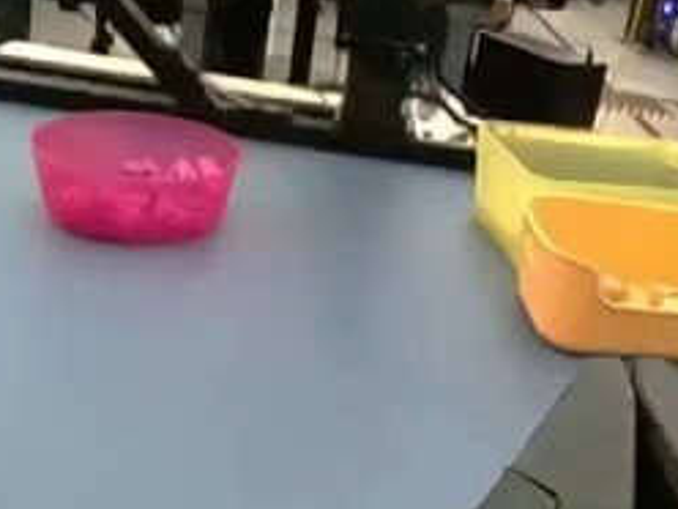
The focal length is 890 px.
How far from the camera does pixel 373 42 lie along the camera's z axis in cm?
71.3

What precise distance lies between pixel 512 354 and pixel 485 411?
0.061 metres

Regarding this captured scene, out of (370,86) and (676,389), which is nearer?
(676,389)

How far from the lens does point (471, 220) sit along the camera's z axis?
2.088ft

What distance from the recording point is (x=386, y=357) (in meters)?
0.446

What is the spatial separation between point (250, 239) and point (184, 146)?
91 millimetres

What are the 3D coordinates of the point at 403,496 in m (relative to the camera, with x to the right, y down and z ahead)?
(0.026, 0.095, 0.349)

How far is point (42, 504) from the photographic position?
33.1 cm

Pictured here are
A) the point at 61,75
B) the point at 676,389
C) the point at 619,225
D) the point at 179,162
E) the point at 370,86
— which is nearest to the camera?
the point at 676,389

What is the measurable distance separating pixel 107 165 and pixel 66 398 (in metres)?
0.246

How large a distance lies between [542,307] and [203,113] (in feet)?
1.275

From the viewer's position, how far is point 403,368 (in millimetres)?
439

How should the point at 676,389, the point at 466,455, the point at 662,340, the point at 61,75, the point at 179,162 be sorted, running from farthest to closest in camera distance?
the point at 61,75 > the point at 179,162 > the point at 662,340 > the point at 466,455 > the point at 676,389

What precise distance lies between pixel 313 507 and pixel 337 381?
0.089 meters

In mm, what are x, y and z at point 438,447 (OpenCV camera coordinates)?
(43, 82, 380)

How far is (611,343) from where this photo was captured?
460mm

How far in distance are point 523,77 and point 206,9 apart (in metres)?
1.061

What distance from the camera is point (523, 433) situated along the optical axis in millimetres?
396

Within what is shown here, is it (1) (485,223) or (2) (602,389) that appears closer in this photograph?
(2) (602,389)

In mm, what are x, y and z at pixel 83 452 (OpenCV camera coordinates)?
(-92, 74, 358)

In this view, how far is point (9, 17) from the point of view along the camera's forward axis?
2.628 meters

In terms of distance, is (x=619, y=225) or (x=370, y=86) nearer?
(x=619, y=225)

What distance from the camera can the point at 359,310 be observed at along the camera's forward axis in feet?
1.606
